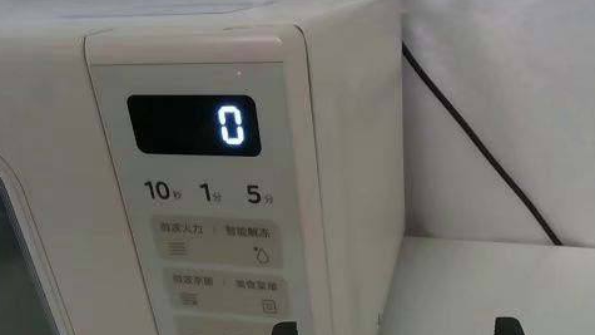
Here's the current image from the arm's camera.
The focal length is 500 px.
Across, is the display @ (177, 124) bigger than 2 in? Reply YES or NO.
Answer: NO
